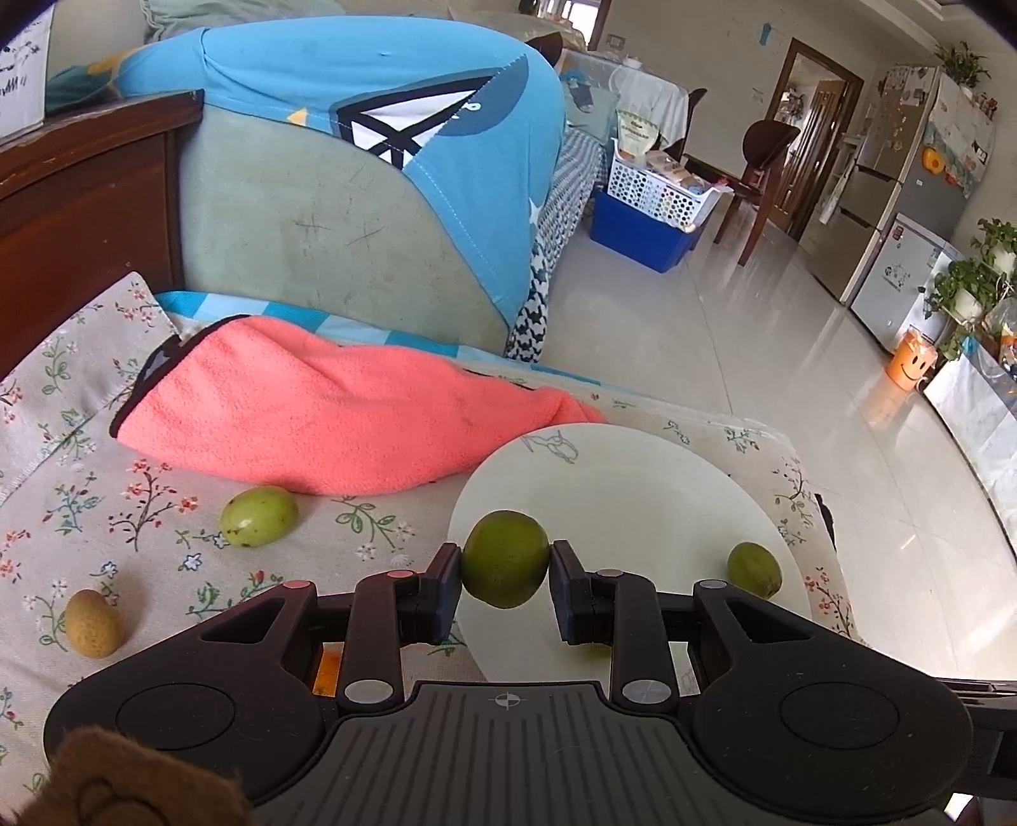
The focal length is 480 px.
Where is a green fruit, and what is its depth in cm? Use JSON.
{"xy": [506, 555], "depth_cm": 13.4}
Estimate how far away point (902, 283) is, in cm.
180.3
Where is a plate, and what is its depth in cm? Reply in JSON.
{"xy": [634, 500], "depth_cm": 26.7}
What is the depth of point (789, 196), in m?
3.636
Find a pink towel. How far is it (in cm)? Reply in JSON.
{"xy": [259, 399], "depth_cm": 23.0}
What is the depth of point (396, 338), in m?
0.351
